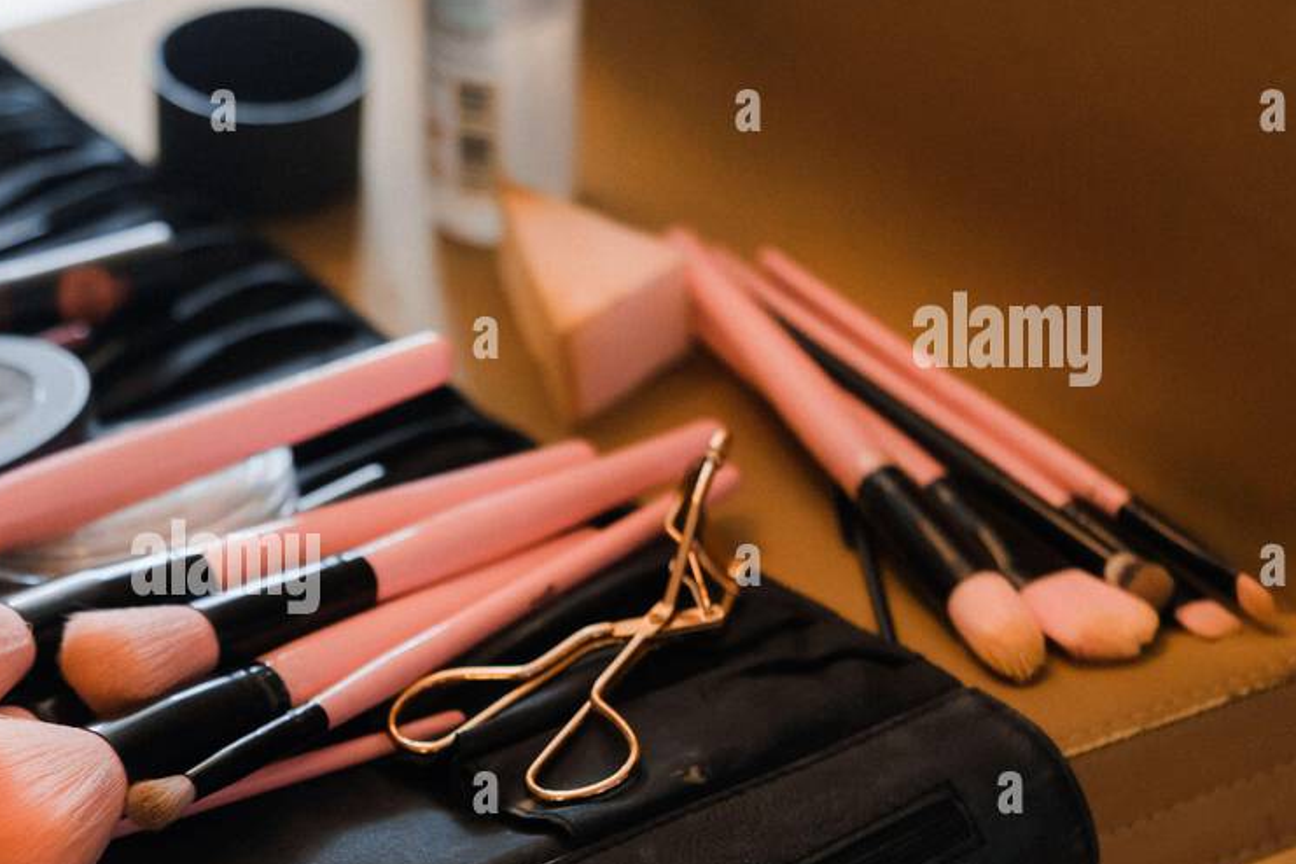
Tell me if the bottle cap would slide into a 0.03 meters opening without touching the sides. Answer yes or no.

No

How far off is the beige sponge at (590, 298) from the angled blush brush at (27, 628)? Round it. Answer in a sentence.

In the real scene, the angled blush brush at (27, 628) and the beige sponge at (590, 298) are separated by 0.18 meters, point to point.

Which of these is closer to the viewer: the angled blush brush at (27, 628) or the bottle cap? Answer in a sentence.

Between the angled blush brush at (27, 628) and the bottle cap, the lens is nearest to the angled blush brush.

